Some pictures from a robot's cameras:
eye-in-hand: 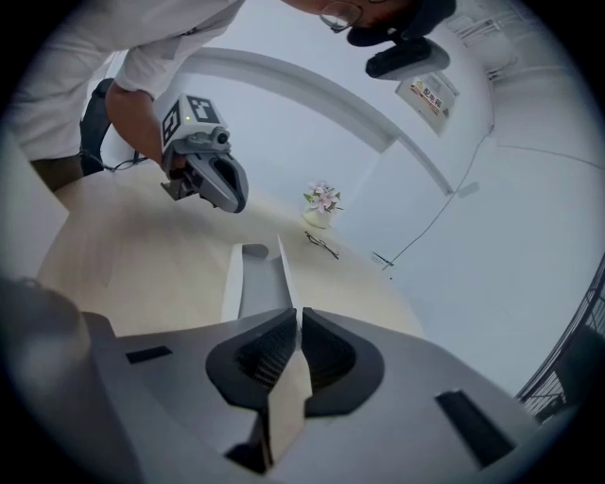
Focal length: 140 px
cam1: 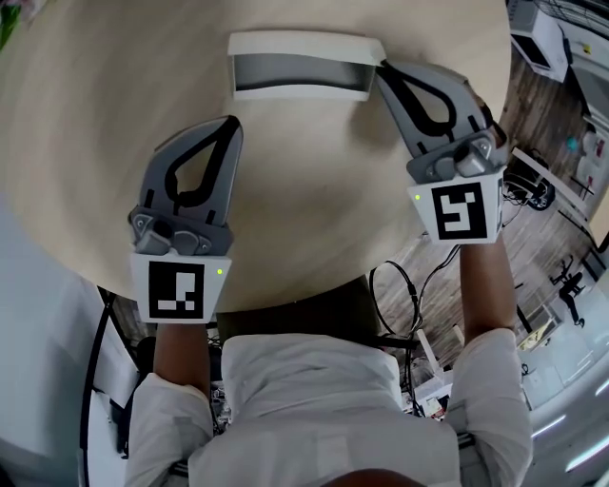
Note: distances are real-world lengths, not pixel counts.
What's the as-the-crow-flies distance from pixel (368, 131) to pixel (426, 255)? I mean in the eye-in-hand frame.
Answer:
110 cm
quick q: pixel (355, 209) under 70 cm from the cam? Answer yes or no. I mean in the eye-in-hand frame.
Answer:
no
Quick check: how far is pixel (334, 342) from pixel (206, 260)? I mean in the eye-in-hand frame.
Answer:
20 cm
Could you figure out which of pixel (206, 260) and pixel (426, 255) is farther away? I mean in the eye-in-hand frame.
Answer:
pixel (426, 255)
